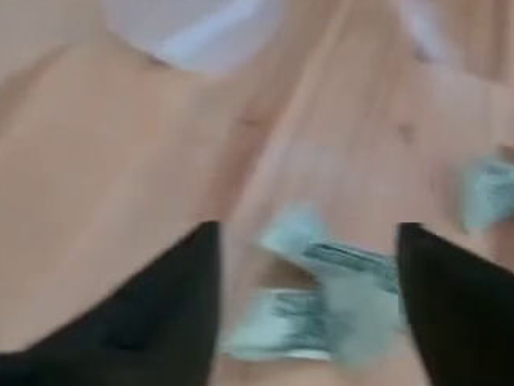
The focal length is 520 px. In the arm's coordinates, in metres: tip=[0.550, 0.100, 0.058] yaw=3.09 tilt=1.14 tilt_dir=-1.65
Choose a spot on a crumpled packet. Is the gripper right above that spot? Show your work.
Crumpled packet: pixel (321, 299)
Going straight down, the gripper lands at: (291, 354)
Gap right in the image ≈ 0.010 m
Gap up in the image ≈ 0.017 m
Image right, in the arm's axes = (cos(yaw), sin(yaw)) = (cos(3.09), sin(3.09)) = (-0.999, 0.052)
Image up, in the arm's axes = (-sin(yaw), cos(yaw)) = (-0.052, -0.999)
Move = gap right × image right + gap up × image up = 0.010 × (-0.999, 0.052) + 0.017 × (-0.052, -0.999) = (-0.011, -0.016) m
Target = tip + move = (0.550, 0.100) + (-0.011, -0.016) = (0.539, 0.084) m
Length of the move = √((-0.011)² + (-0.016)²) = 0.019 m
Lined up (within 0.02 m)? 0.019 < 0.02, so yes
